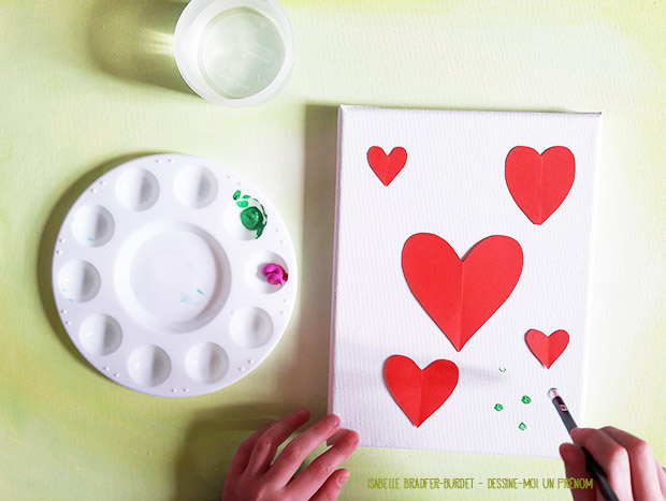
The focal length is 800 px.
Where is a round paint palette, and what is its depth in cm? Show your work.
Pixel: (173, 275)
Edges: (78, 197), (268, 354)
Span in the image = √((268 - 78)² + (354 - 197)²) = 246 px
True span ≈ 17.1 cm
Distance from the camera = focal length × true span / span in the image = 800 × 17.1 / 246 = 55.6 cm
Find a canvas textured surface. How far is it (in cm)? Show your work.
Pixel: (461, 219)
Edges: (451, 113), (464, 451)
Span in the image = √((464 - 451)² + (451 - 113)²) = 338 px
True span ≈ 23.3 cm
Distance from the camera = focal length × true span / span in the image = 800 × 23.3 / 338 = 55.1 cm
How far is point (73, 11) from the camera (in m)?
0.557
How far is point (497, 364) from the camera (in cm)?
55.1
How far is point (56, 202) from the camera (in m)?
0.565
